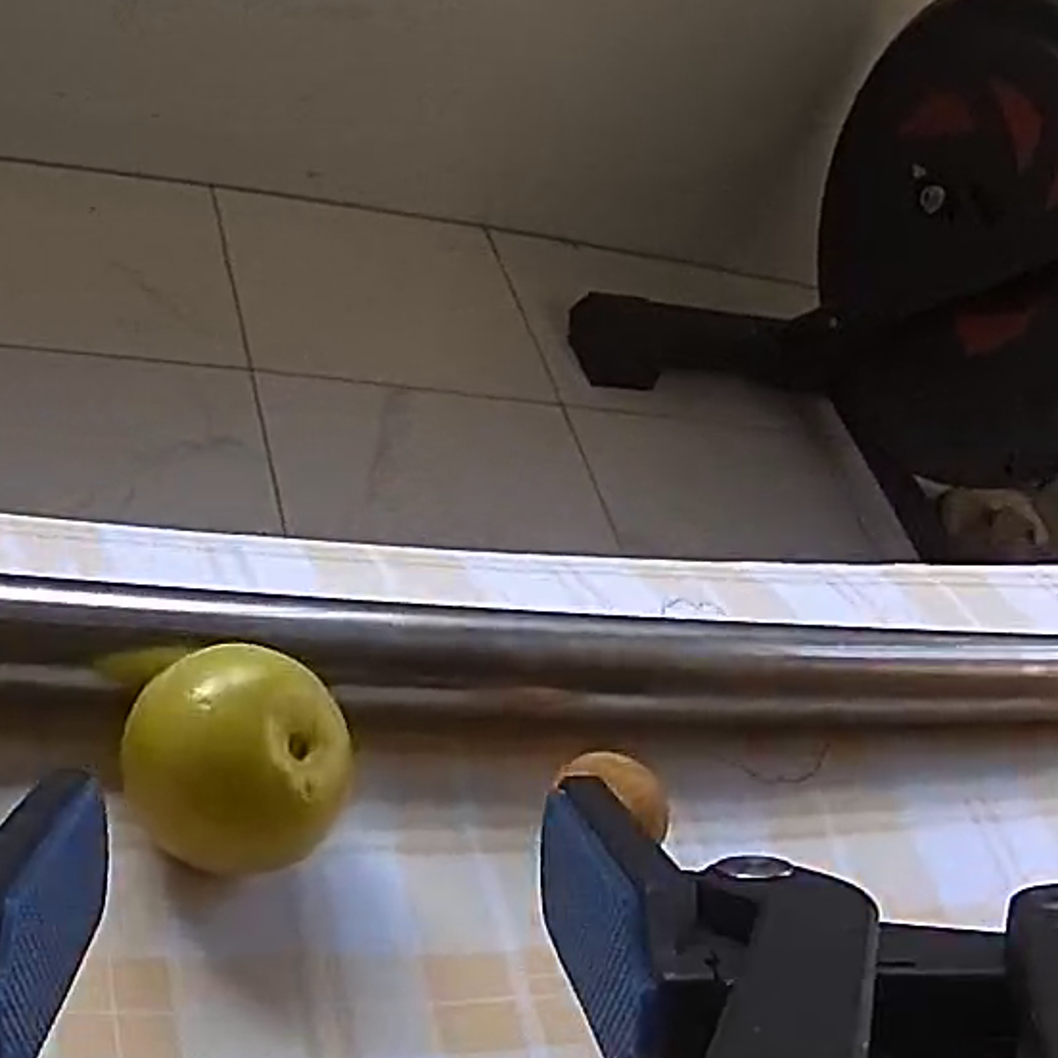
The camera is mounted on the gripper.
Hey, can you tell me if the green apple is narrower than 10 centimeters?
Yes.

Please say which way the green apple must be moved horizontally for it to be centred in this photo.
Right.

